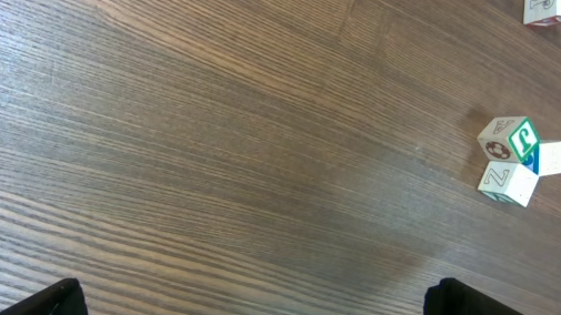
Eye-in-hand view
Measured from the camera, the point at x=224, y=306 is 26.5 centimetres away.
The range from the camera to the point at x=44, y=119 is 21.7 centimetres.
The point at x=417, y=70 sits 31.2 centimetres from the camera.
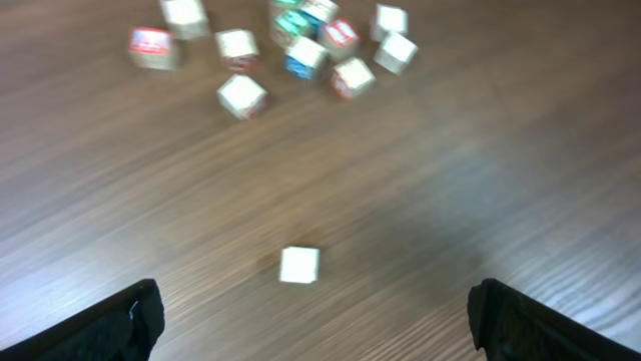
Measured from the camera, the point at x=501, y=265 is 37.1 centimetres away.
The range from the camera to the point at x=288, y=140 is 36.8 centimetres.
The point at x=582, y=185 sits 41.1 centimetres from the camera.
